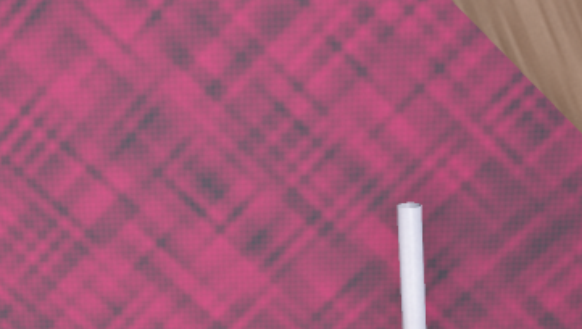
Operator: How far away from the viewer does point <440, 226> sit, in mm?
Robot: 143 mm
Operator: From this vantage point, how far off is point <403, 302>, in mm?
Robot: 141 mm
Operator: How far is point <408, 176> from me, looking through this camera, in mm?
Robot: 140 mm
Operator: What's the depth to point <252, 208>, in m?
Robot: 0.137 m
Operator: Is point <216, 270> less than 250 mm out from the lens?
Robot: yes
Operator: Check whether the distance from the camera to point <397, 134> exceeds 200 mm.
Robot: no
